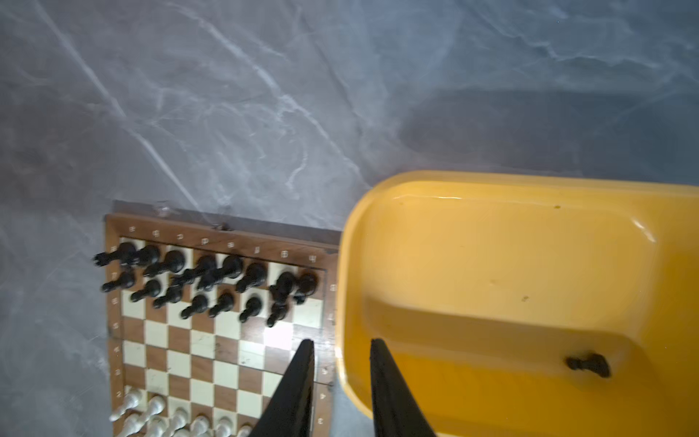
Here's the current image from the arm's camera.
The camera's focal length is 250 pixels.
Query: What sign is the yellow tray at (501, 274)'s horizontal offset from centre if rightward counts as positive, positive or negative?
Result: positive
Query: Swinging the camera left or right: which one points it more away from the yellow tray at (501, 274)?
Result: left
